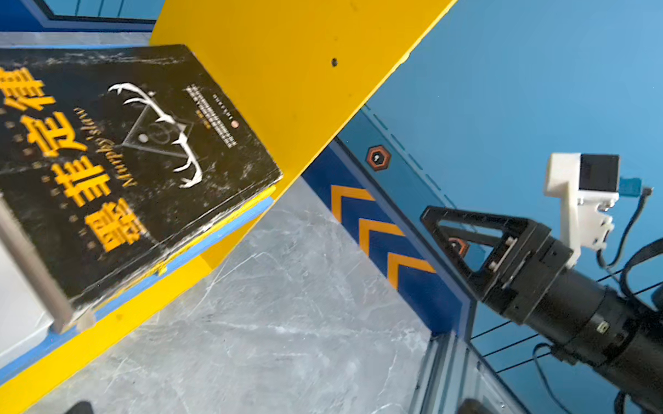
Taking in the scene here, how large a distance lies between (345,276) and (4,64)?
0.50m

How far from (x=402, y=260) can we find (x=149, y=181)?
577mm

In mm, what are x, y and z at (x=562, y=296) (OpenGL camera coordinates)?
(169, -63, -303)

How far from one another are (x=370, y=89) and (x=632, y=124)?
43.8 centimetres

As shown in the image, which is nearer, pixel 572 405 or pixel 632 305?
pixel 632 305

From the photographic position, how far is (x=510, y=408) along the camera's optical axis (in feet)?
2.33

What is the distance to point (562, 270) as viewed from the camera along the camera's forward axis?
31.0cm

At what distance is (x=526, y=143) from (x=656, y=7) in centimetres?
18.7

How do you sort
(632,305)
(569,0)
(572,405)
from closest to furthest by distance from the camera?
(632,305), (569,0), (572,405)

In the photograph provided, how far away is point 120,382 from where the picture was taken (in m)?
0.30

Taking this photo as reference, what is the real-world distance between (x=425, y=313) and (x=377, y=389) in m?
0.26

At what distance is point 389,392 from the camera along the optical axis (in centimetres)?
52.7

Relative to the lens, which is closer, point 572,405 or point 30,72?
point 30,72

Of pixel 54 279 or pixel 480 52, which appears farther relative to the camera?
pixel 480 52

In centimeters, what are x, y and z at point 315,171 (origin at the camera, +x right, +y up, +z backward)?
(-3.9, 6.6, -75.0)

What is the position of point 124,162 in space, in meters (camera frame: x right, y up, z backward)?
(-0.130, 0.026, -0.215)

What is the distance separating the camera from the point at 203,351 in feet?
1.21

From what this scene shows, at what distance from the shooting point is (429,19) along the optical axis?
0.838 ft

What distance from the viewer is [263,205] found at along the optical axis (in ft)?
1.11

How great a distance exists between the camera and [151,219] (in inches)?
8.31

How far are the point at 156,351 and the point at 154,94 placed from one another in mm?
227

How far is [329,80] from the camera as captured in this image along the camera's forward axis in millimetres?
295

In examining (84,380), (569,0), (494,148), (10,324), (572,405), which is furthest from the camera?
(572,405)
